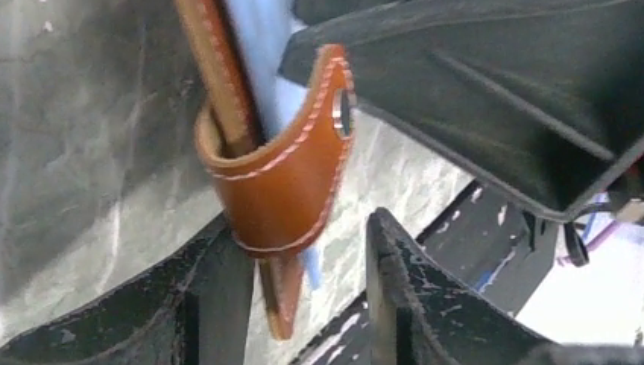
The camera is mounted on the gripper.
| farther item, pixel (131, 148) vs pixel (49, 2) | pixel (131, 148) |
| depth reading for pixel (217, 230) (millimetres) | 126 |
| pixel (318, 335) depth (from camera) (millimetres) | 248 |
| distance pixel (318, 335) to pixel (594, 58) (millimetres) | 148 |
